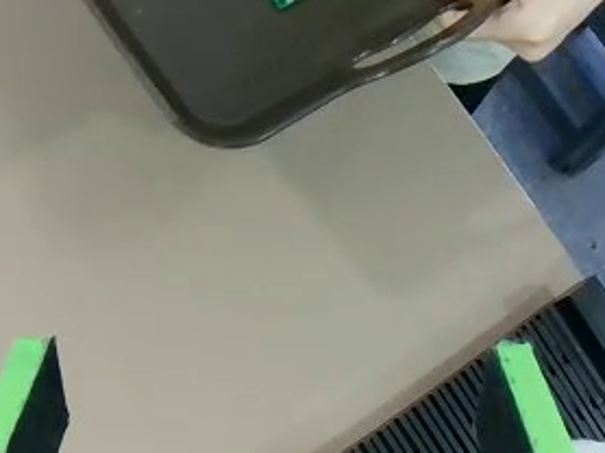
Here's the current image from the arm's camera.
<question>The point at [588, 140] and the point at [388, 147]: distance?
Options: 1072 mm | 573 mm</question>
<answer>1072 mm</answer>
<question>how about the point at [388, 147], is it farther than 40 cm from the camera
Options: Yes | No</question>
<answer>Yes</answer>
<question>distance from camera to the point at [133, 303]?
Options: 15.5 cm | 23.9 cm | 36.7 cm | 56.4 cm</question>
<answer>56.4 cm</answer>
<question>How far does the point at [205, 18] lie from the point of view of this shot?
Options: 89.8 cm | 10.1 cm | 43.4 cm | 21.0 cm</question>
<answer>43.4 cm</answer>
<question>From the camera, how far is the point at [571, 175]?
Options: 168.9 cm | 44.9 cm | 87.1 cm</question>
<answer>168.9 cm</answer>
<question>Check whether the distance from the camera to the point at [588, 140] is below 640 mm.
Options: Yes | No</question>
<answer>No</answer>
